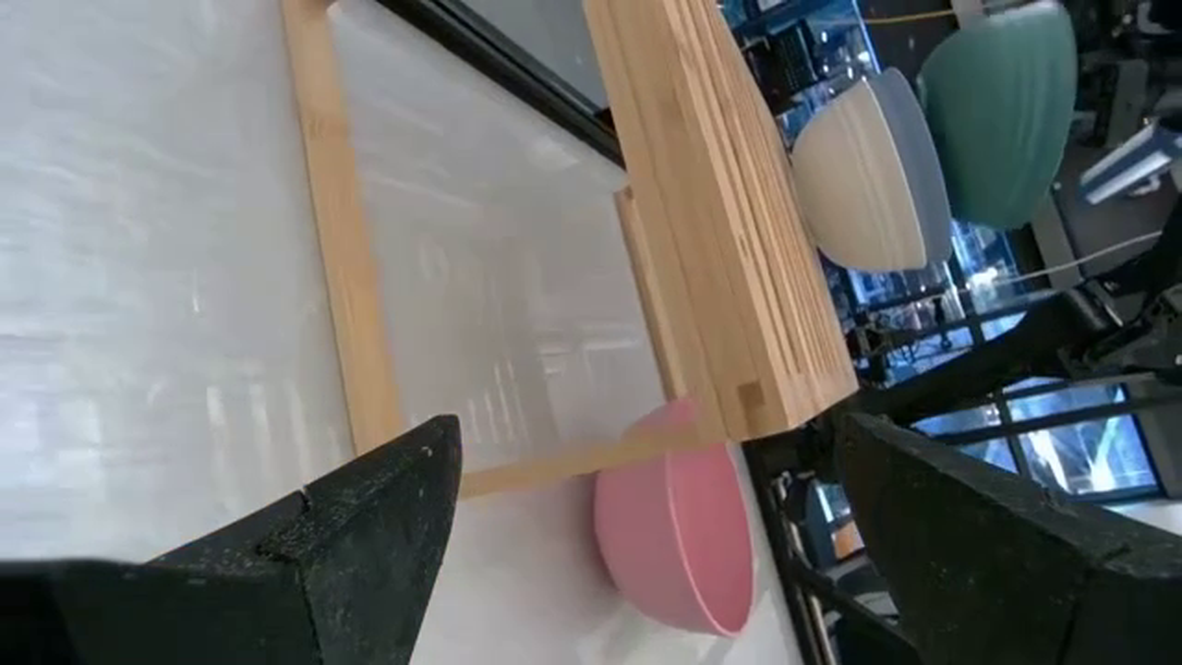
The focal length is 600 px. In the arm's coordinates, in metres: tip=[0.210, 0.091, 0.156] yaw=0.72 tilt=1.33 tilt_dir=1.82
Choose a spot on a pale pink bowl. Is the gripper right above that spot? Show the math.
Pale pink bowl: at (671, 514)
Spot straight below the gripper: (122, 580)
Offset right in the image ~ 0.209 m
Offset up in the image ~ 0.082 m
Image right, in the arm's axes = (cos(yaw), sin(yaw)) = (cos(0.72), sin(0.72)) = (0.752, 0.659)
Image up, in the arm's axes = (-sin(yaw), cos(yaw)) = (-0.659, 0.752)
Move = offset right * image right + offset up * image up = 0.209 * (0.752, 0.659) + 0.082 * (-0.659, 0.752) = (0.103, 0.199) m
New position = tip + move = (0.210, 0.091) + (0.103, 0.199) = (0.313, 0.290) m
Distance to move = sqrt(0.103**2 + 0.199**2) = 0.224 m
Lined up (within 0.02 m)? 0.224 >= 0.02, so no
